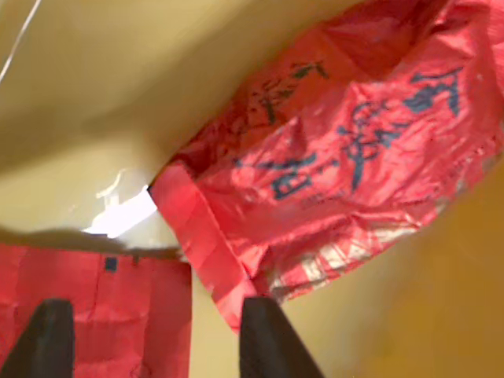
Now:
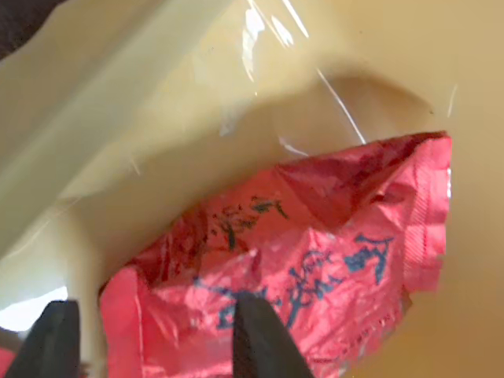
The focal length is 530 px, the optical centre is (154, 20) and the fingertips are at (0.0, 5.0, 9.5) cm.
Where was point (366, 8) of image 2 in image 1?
out of view
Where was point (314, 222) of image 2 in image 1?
[357, 75]
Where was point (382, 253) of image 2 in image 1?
[451, 86]
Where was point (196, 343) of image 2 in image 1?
[261, 215]
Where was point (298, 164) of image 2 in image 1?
[343, 16]
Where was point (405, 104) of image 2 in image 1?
out of view
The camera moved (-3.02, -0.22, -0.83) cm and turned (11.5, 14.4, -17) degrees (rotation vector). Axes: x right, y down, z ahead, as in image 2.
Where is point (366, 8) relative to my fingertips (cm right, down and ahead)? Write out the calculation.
Same point in image 1: out of view, so can't triangulate
Depth ≈ 13.6 cm
Right of the camera = (x − centre x) × depth / focal length = (366 − 154) × 13.6 / 530 = 5.4 cm
Down from the camera = (y − centre y) × depth / focal length = (8 − 20) × 13.6 / 530 = -0.3 cm
From the fingertips = (right, down, depth) − fingertips = (5.4, -0.3, 13.6) − (0.0, 5.0, 9.5) = (5.4, -5.3, 4.1) cm
Would closing now pinch that exact spot? no
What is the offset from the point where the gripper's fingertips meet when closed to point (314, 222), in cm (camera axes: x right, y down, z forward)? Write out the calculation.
Same point in image 1: (357, 75)
Lens distortion: small
Corrected for the turn = (357, 75) rotated by (-11.5, -14.4, 17) degrees = (183, 217)
Parallax in x = 183 − 314 = -131 px
Pixels from centre = 183 − 154 = 29 px
Depth = (focal length × move right − pixels from centre × move ahead) / parallax = (530 × (-3.02) − 29 × (-0.83)) / (-131) = (-1600.6 − (-24.07)) / (-131) = -1576.53 / (-131) = 12.0 cm
Right of the camera ≈ 3.7 cm
Down from the camera ≈ 4.3 cm
From the fingertips = (right, down, depth) − fingertips = (3.7, 4.3, 12.0) − (0.0, 5.0, 9.5) = (3.7, -0.7, 2.5) cm
Would closing now pinch that exact spot? no
